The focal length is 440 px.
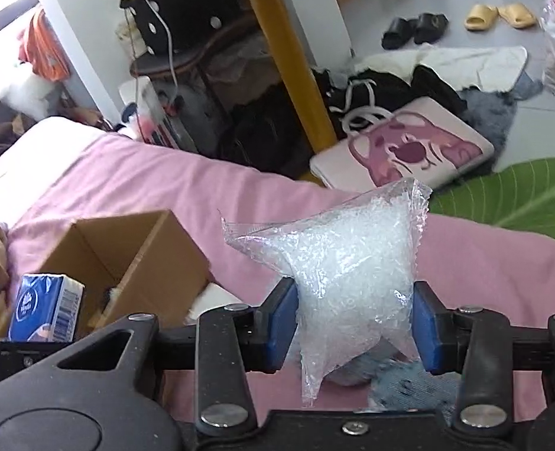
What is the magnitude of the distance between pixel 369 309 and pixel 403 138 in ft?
3.155

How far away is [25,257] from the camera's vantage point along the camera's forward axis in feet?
2.070

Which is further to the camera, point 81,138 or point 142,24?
point 142,24

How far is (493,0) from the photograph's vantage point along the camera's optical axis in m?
1.658

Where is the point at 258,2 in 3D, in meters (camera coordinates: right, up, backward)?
(-0.056, 0.482, -0.874)

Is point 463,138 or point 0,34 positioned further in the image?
point 0,34

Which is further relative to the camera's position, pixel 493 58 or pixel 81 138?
pixel 493 58

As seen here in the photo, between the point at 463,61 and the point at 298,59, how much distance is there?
70.9 centimetres

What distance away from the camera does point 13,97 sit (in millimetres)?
2095

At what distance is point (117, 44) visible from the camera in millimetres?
1446

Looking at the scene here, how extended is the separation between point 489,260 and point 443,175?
685 mm

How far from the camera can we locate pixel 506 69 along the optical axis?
1206 millimetres

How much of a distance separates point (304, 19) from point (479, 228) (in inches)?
53.90

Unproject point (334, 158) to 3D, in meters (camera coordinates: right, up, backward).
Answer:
(0.139, 0.165, -1.068)

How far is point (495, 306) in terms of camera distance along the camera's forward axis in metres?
0.269

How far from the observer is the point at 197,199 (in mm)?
523

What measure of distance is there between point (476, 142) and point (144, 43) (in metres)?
1.139

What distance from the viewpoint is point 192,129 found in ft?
4.652

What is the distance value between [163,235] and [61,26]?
1.451m

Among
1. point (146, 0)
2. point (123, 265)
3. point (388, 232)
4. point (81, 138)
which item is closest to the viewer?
point (388, 232)

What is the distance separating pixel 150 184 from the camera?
60.7 centimetres

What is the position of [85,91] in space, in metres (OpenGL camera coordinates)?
(-0.977, 0.627, -1.963)

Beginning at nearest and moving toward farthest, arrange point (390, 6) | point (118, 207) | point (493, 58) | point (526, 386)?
point (526, 386), point (118, 207), point (493, 58), point (390, 6)
